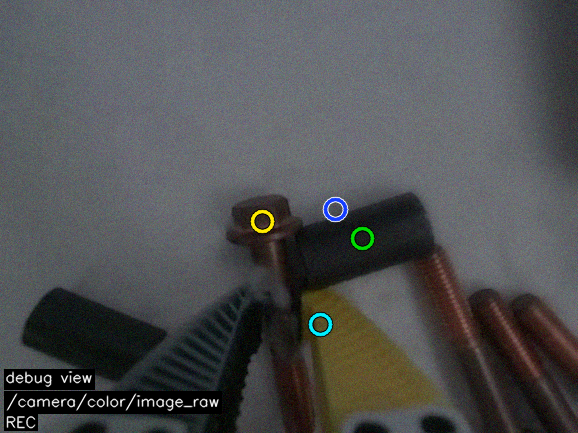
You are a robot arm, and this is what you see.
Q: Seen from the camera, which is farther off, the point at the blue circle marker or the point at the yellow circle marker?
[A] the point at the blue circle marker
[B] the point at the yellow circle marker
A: A
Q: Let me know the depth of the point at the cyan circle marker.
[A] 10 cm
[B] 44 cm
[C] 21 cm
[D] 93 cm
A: A
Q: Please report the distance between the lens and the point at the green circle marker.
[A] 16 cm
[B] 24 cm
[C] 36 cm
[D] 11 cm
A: D
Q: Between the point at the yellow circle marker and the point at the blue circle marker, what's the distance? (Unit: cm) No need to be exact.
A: 3 cm
